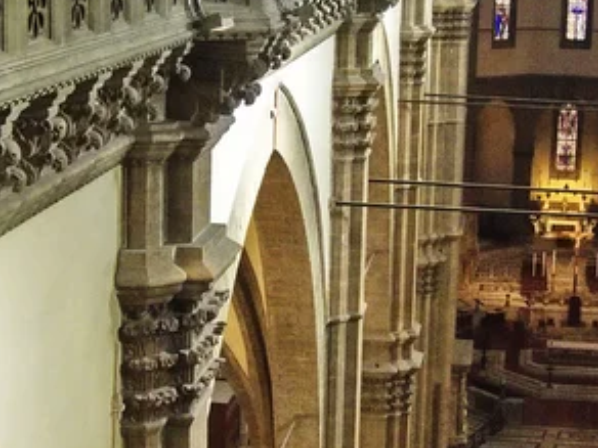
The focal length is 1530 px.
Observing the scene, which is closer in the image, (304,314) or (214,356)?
(214,356)

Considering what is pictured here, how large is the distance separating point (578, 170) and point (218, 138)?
34822 mm

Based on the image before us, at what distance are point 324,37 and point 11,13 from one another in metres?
8.55

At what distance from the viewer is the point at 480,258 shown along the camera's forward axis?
40.3m

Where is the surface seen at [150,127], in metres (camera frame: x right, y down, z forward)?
(-0.74, -0.48, 7.60)

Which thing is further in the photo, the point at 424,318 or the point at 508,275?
the point at 508,275

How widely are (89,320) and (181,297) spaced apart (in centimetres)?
87

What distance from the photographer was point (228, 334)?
16422 mm

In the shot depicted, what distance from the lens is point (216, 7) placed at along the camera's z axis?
7.83m

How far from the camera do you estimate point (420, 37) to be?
2082 cm

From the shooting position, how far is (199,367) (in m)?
8.19

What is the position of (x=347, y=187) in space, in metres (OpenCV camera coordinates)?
(0.48, -0.37, 15.15)

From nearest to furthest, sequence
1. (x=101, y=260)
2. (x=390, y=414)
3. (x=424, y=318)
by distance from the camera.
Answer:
(x=101, y=260), (x=390, y=414), (x=424, y=318)

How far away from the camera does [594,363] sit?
3275 cm

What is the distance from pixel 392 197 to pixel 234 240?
440 inches

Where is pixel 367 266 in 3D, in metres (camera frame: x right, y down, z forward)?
(0.89, 0.55, 19.75)

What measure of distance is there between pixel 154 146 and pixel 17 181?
2200mm

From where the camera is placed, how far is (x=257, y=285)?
15174 mm

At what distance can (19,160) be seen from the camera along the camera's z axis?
5.39 m

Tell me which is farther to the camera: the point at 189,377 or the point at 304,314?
the point at 304,314

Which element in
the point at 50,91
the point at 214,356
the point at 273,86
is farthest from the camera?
the point at 273,86

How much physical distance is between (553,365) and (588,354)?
0.84 metres

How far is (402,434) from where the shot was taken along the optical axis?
1990 centimetres
